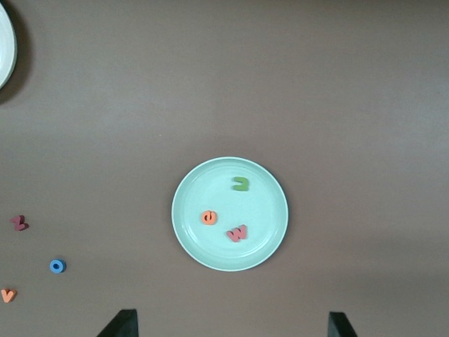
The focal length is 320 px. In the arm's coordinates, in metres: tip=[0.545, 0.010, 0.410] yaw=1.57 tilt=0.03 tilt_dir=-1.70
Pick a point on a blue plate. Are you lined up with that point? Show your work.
Blue plate: at (253, 203)
Spot straight below the gripper: (255, 209)
Offset right in the picture ≈ -0.003 m
Offset up in the picture ≈ 0.009 m
Picture right, in the arm's axes = (cos(yaw), sin(yaw)) = (cos(1.57), sin(1.57)) = (0.001, 1.000)
Picture up, in the arm's axes = (-sin(yaw), cos(yaw)) = (-1.000, 0.001)
Move = offset right × picture right + offset up × picture up = -0.003 × (0.001, 1.000) + 0.009 × (-1.000, 0.001) = (-0.009, -0.003) m
Goal = tip + move = (0.545, 0.010) + (-0.009, -0.003) = (0.536, 0.007) m
Distance to move = √((-0.009)² + (-0.003)²) = 0.009 m
Lined up (within 0.02 m)? 0.009 < 0.02, so yes
